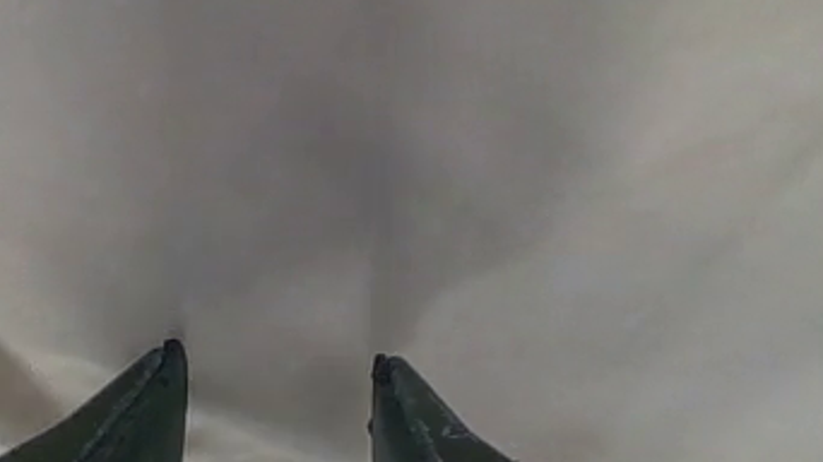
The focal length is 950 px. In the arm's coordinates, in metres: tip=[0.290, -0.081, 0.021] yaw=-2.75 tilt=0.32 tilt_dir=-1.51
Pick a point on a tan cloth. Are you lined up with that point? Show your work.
Tan cloth: pixel (597, 44)
Where the gripper would land: (271, 322)
Error right in the image ≈ 0.048 m
Error up in the image ≈ 0.049 m
Image right, in the arm's axes = (cos(yaw), sin(yaw)) = (cos(-2.75), sin(-2.75)) = (-0.924, -0.382)
Image up, in the arm's axes = (-sin(yaw), cos(yaw)) = (0.382, -0.924)
Move = error right × image right + error up × image up = 0.048 × (-0.924, -0.382) + 0.049 × (0.382, -0.924) = (-0.026, -0.064) m
Target = tip + move = (0.290, -0.081) + (-0.026, -0.064) = (0.264, -0.145) m
Length of the move = √((-0.026)² + (-0.064)²) = 0.069 m
Lined up (within 0.02 m)? 0.069 ≥ 0.02, so no
